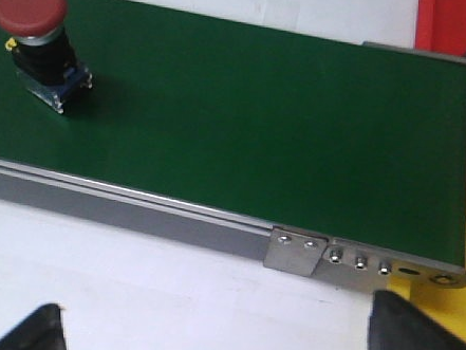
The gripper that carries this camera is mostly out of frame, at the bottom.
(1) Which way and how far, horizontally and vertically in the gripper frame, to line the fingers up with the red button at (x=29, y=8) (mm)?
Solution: Go 102mm to the left and 66mm up.
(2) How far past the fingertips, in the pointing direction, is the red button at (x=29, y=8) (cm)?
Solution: Still 19.8cm.
